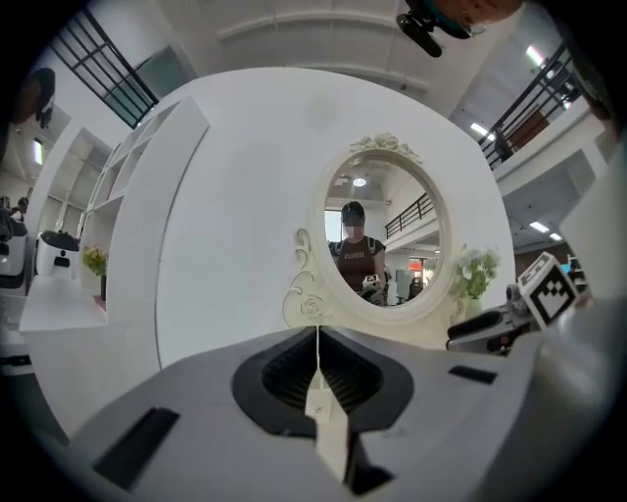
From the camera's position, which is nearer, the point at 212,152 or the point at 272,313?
the point at 272,313

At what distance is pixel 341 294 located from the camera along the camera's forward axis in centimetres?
38.9

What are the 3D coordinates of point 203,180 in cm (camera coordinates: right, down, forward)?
(-52.9, -33.5, 56.2)

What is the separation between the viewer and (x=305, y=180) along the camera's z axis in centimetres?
53.0

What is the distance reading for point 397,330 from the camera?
0.371 meters

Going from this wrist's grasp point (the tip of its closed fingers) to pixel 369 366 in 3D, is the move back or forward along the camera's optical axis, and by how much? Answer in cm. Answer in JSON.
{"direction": "back", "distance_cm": 5.4}

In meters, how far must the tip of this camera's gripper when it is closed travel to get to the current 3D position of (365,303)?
0.316

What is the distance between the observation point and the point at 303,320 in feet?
1.277

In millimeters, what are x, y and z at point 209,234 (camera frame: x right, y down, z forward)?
(-418, -66, 509)

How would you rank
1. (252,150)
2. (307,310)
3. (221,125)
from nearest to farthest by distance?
(307,310)
(252,150)
(221,125)

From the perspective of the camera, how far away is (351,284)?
1.397 feet

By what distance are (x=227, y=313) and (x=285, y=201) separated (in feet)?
1.484

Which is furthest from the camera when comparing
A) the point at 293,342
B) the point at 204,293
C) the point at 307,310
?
the point at 204,293

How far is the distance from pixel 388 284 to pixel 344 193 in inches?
13.63

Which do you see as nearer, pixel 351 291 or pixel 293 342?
pixel 293 342

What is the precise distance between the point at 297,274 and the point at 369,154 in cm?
52.6

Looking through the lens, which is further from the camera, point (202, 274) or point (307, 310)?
point (202, 274)

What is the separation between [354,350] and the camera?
0.222 feet

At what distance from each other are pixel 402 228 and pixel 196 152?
1.109 metres

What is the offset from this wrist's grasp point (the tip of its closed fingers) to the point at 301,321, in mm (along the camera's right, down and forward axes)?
(-46, 142, 279)

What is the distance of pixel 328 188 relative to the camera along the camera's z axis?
457 mm

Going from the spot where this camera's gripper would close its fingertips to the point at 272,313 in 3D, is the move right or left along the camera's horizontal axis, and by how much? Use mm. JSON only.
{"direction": "left", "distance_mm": 144}

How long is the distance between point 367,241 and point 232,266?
0.482 m

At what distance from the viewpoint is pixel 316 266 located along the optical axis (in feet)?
1.354

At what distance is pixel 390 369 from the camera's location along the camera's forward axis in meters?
0.049

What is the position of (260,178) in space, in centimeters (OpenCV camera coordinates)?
(-22.2, -29.4, 54.3)

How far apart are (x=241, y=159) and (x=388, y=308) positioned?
0.830 m
